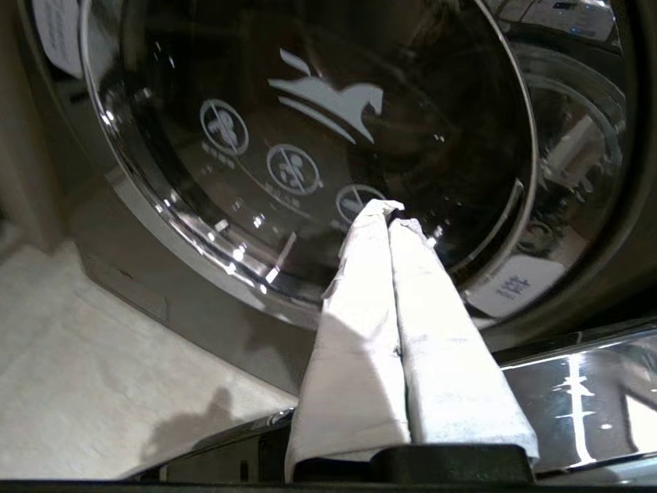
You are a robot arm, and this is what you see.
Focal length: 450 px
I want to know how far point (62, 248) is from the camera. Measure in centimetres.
around 75.9 centimeters
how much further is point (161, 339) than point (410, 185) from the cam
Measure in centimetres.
around 45.1 centimeters
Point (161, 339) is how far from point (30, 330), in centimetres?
around 21.7 centimeters
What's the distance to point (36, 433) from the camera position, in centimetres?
around 73.3 centimeters
